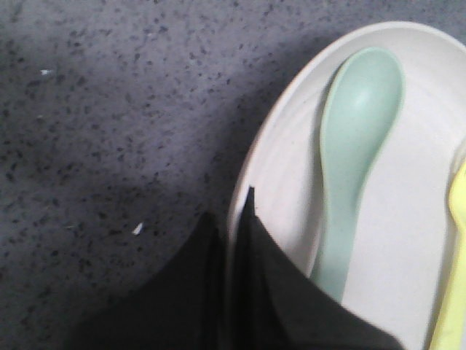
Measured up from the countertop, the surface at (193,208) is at 0.0 cm.
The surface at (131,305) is 6.7 cm above the countertop.
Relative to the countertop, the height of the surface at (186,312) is 7.4 cm.
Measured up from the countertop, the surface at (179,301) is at 6.9 cm.
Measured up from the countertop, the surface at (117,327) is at 7.5 cm.
